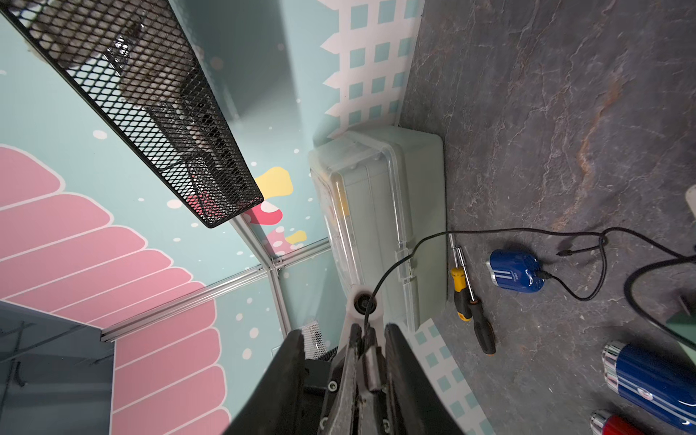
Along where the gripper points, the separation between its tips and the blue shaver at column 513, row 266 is 21 centimeters.
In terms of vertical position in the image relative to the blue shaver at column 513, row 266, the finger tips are further down.
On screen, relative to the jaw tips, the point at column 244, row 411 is lower.
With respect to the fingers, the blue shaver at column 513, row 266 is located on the right.
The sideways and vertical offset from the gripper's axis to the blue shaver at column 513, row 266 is 24 centimeters to the right and 13 centimeters down.
